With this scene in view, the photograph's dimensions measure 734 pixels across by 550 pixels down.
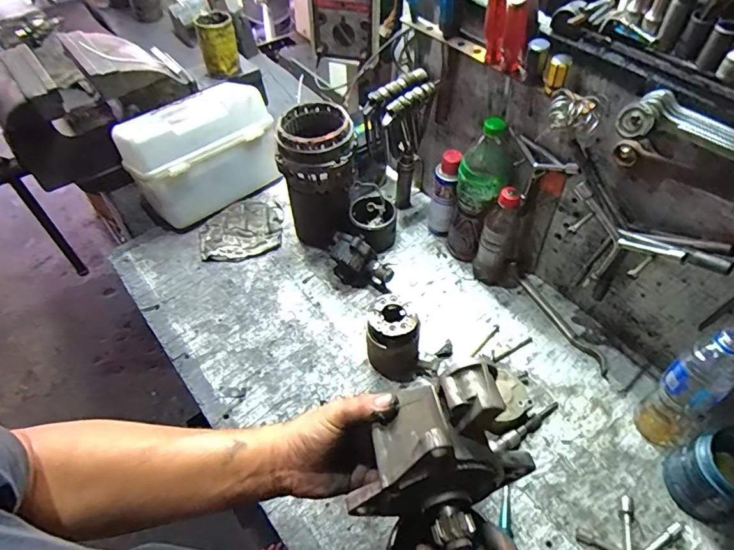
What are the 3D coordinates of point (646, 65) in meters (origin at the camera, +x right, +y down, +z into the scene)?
(0.309, -0.232, 0.513)

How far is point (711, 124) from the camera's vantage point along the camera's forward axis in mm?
478

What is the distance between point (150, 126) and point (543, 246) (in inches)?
28.34

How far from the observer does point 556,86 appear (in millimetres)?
558

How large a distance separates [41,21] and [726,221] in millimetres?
1668

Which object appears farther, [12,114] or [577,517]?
[12,114]

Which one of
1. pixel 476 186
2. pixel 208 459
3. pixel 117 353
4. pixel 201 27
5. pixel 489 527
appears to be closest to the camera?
pixel 489 527

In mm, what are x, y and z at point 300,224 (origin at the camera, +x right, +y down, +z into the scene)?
(-122, -94, 857)

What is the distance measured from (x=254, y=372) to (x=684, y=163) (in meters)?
0.635

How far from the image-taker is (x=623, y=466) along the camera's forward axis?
0.633 meters

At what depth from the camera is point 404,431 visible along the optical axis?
40.5cm

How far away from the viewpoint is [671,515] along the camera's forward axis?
595mm

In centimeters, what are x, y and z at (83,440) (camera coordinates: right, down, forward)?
(-25.0, 14.6, 40.9)

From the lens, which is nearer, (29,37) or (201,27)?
(201,27)

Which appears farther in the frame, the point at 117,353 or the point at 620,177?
the point at 117,353

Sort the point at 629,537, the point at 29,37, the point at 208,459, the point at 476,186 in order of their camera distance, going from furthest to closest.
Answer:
the point at 29,37, the point at 476,186, the point at 629,537, the point at 208,459

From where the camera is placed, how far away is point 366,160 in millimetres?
904

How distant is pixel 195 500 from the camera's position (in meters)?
0.422

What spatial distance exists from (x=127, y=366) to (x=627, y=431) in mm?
1596

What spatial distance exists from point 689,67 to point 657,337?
1.271 ft

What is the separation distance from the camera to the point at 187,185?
0.860 meters

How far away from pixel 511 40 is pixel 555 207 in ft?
0.861

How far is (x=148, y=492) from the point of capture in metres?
0.408
